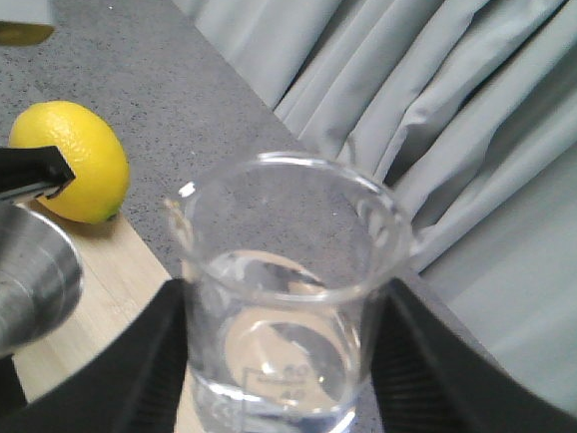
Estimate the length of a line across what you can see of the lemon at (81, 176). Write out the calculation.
Physical span ≈ 8.3 cm
Opposite edges: (42, 103), (105, 219)
Apparent span = sqrt((105 - 42)^2 + (219 - 103)^2) = 132 px
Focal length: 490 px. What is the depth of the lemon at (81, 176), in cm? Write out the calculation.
Depth = focal length * physical span / apparent span = 490 * 8.3 / 132 = 30.8 cm
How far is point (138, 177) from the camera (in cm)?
42.8
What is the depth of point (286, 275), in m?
0.128
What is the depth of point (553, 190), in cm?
52.1
